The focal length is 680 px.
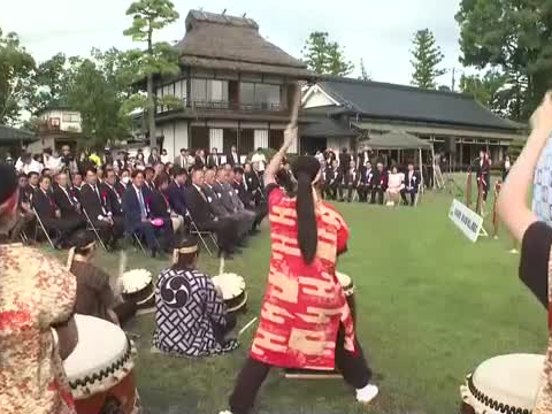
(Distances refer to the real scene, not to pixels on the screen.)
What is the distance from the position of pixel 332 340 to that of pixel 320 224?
76cm

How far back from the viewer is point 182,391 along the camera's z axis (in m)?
5.03

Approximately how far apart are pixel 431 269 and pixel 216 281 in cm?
398

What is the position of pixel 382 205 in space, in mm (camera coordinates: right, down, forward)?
(3197, -52, 20287)

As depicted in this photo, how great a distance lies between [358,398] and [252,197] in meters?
10.3

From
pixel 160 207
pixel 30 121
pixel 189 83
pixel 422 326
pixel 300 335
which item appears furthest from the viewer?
pixel 30 121

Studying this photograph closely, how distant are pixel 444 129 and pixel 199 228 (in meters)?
29.7

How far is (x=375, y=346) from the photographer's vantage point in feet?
19.7

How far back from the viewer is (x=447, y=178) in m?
29.4

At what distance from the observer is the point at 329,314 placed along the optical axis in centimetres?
429

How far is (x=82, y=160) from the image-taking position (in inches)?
802

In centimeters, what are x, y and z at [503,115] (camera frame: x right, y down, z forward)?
(1503, -605, 4454)

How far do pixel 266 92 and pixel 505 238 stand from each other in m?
22.0

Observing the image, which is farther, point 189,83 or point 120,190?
point 189,83

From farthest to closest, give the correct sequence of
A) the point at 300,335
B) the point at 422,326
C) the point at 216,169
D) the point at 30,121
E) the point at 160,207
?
the point at 30,121 → the point at 216,169 → the point at 160,207 → the point at 422,326 → the point at 300,335

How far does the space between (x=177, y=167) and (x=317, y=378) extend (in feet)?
27.8

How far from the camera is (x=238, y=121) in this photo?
103 feet

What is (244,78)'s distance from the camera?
32034 millimetres

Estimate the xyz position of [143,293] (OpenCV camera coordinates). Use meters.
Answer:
(-1.35, 0.88, 6.91)

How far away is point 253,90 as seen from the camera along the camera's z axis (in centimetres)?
3234

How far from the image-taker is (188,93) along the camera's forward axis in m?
30.2

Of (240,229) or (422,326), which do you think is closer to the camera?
(422,326)

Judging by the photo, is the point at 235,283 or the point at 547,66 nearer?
the point at 235,283
